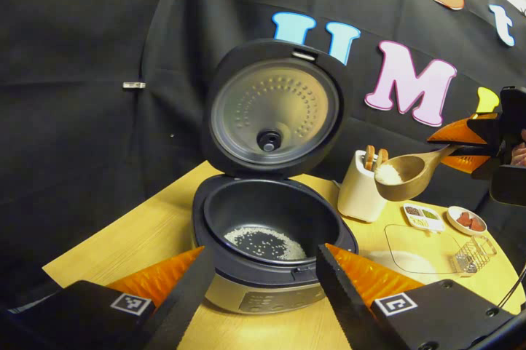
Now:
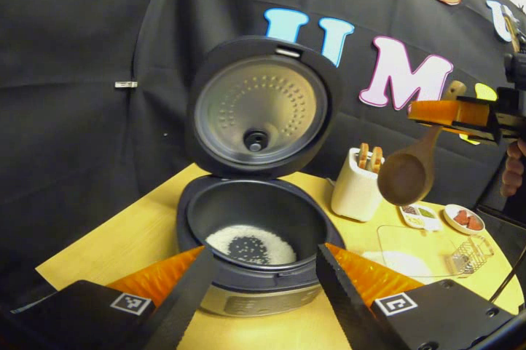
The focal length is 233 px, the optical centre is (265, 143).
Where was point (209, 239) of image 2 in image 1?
[226, 236]
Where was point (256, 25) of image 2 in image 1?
[264, 28]
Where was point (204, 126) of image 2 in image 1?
[219, 127]
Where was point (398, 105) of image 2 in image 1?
[403, 109]
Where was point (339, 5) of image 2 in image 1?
[345, 9]
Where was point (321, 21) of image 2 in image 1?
[328, 25]
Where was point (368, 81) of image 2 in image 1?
[373, 85]
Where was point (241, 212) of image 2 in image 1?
[255, 210]
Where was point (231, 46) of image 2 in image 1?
[249, 49]
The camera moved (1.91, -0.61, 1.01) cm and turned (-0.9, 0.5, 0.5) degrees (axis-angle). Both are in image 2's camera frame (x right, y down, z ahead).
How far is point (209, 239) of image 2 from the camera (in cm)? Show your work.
In image 1: (226, 236)
Lens distortion: too large to triangulate
Depth: about 35.3 cm
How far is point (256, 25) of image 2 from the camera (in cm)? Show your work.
In image 1: (264, 28)
Lens distortion: too large to triangulate
Depth: about 75.7 cm
